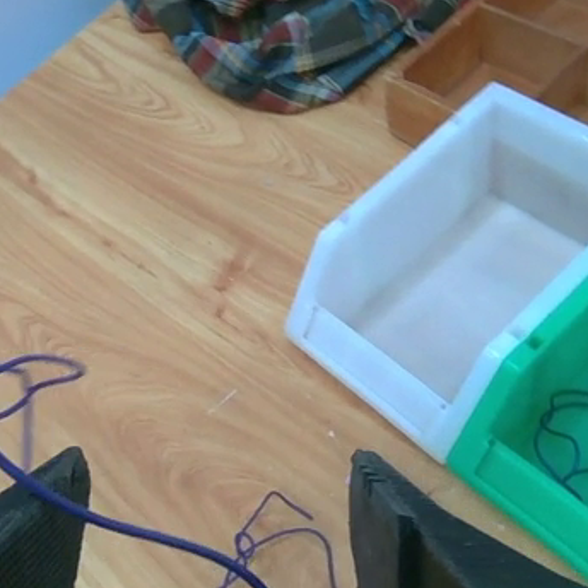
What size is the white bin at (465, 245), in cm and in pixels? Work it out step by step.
Physical size ≈ 18.6 cm
Edge pixels: (349, 385), (575, 119)
Size in the image = sqrt((575 - 349)^2 + (385 - 119)^2) = 349 px
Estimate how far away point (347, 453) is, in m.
0.415
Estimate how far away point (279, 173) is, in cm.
53.2
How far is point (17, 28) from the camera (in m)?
0.678
